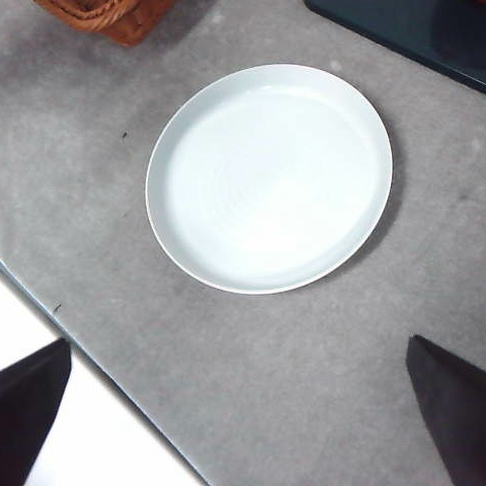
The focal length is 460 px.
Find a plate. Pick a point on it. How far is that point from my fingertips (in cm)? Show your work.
Where the fingertips would meet: at (242, 351), depth: about 12.3 cm
Plate: at (269, 177), depth: about 35.2 cm
Forward = object depth - fingertip depth = 35.2 - 12.3 = 22.9 cm
Right of the fingertips: about 2.3 cm
Down from the fingertips: about -7.9 cm
Distance = sqrt(forward^2 + right^2 + down^2) = sqrt(22.9^2 + 2.3^2 + (-7.9)^2) = 24.3 cm
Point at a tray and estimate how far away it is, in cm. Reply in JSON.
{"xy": [454, 42], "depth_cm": 34.6}
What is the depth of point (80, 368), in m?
0.350
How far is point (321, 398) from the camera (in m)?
0.298
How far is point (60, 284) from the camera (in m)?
0.375
